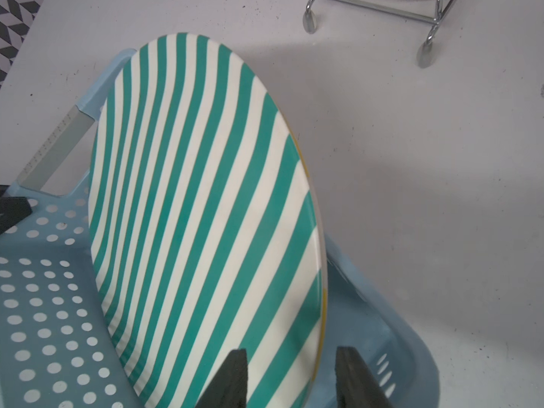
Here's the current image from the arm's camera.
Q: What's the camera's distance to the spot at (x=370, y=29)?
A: 236 millimeters
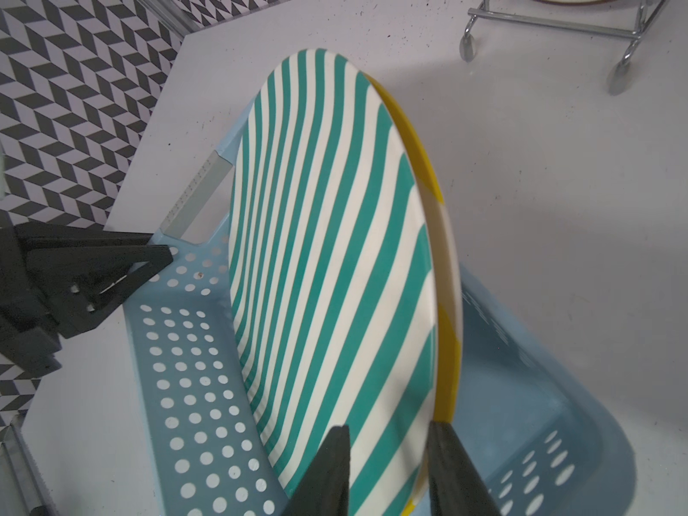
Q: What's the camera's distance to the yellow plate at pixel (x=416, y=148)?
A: 97 millimeters
